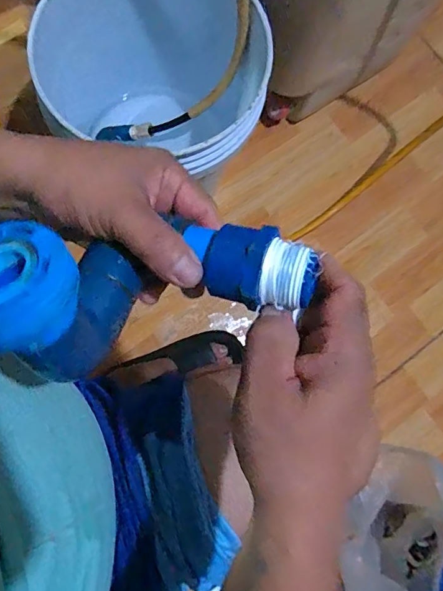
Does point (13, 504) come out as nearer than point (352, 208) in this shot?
Yes

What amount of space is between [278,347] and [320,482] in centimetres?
6.1

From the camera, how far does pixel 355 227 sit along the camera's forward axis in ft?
2.767

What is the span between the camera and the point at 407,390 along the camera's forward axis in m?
0.825

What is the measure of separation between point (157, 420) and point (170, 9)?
1.910 ft

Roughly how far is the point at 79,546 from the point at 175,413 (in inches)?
5.26

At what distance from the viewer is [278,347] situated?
8.54 inches

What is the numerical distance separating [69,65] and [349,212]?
53.5cm

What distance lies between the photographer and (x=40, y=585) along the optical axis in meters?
0.256

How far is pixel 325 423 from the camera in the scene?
8.15 inches

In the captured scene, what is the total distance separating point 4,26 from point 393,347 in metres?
0.918

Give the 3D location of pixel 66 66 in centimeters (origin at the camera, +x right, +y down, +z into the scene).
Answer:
(-22.5, -33.1, 61.1)

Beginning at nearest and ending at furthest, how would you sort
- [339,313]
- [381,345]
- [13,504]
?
[339,313]
[13,504]
[381,345]

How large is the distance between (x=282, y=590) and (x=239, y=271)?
0.477 ft

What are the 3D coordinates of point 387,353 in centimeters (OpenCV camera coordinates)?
(27.8, 9.6, 81.3)

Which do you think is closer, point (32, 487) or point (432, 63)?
point (32, 487)

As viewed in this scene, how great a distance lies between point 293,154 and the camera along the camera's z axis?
851 mm

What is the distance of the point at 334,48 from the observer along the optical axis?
0.646m

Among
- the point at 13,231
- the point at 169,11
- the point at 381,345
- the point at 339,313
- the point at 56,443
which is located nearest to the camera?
the point at 13,231

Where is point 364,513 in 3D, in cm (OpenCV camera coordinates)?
(17.0, 26.5, 59.4)

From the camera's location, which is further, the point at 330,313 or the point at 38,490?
the point at 38,490

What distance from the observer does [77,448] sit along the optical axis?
312 mm

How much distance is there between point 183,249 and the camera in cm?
23.3
